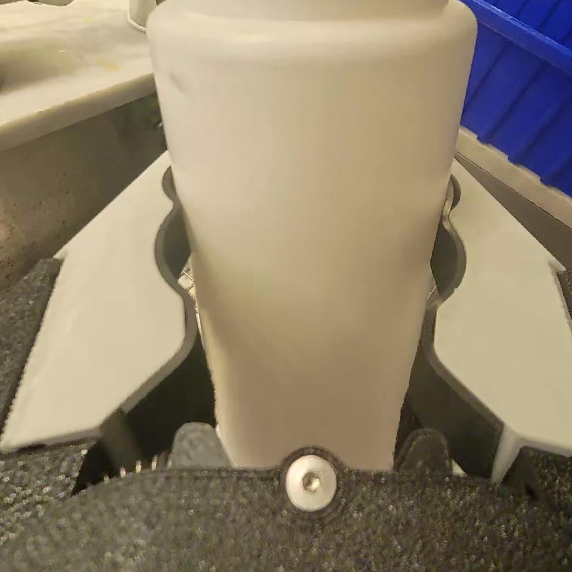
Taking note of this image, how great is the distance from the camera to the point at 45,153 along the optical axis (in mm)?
295

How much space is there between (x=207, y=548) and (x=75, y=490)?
0.78 inches

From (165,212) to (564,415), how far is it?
0.085 m

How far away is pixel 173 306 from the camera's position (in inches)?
3.26

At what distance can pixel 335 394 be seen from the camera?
0.123 metres

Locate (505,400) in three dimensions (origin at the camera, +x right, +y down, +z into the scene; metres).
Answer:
(0.032, 0.016, 0.068)

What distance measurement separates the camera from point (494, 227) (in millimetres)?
97

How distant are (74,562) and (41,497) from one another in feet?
0.040

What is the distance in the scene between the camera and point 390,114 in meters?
0.073

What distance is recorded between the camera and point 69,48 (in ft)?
0.992

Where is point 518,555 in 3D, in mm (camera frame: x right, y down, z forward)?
(25, 27, 51)

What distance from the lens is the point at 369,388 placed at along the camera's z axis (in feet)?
0.412

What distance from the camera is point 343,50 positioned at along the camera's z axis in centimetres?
6.4

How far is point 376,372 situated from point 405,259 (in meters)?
0.036

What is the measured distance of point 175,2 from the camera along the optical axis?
7.7 centimetres

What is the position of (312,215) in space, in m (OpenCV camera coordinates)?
(0.005, -0.015, 0.086)
